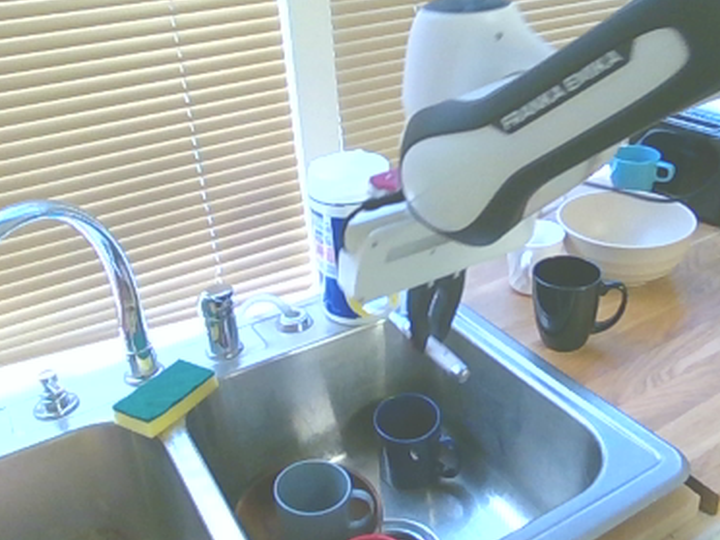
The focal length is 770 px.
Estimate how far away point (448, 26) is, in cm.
57.3
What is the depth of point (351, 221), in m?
0.644
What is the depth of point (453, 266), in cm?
71.7
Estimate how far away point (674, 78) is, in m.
0.403
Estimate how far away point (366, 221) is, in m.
0.651
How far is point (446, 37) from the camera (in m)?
0.576
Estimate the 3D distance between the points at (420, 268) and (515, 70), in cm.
21.1
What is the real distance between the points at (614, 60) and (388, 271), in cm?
31.7
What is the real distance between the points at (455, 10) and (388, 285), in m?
0.245
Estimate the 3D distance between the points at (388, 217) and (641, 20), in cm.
31.0
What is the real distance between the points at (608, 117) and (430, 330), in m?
0.380
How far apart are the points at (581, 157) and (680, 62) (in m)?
0.079
